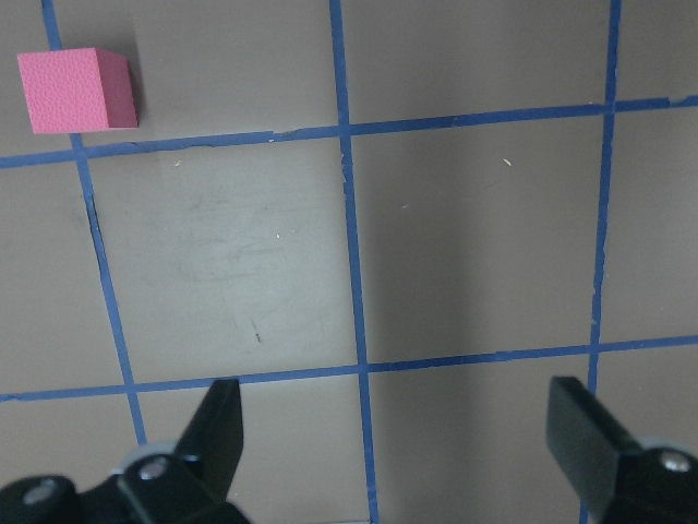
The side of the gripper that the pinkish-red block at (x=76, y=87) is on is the left.
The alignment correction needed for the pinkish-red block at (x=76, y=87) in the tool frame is 231 millimetres left and 120 millimetres up.
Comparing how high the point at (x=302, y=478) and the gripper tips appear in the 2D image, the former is lower.
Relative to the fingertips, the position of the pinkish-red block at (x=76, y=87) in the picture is higher.
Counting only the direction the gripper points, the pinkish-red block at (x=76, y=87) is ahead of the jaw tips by 253 millimetres.
